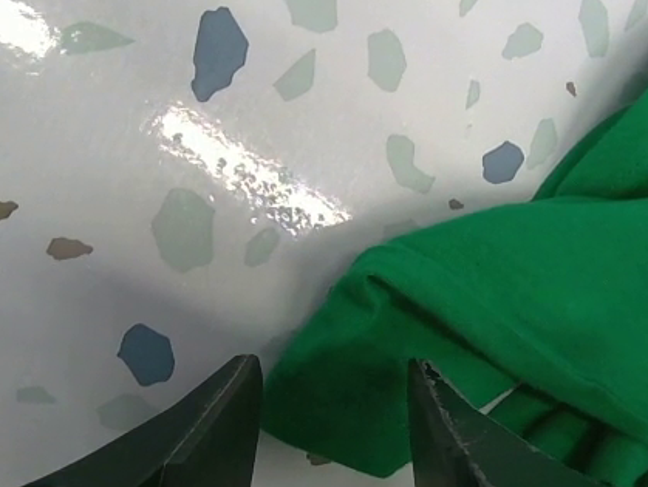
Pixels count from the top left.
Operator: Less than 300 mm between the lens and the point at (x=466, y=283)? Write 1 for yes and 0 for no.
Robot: 1
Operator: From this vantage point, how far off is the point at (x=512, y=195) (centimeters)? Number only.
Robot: 18.3
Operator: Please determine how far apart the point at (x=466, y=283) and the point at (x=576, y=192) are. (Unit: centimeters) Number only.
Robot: 5.7
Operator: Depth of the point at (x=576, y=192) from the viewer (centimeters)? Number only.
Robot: 17.9
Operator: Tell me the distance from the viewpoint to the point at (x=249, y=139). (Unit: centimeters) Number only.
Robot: 15.0
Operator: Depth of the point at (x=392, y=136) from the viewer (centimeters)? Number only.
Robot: 16.4
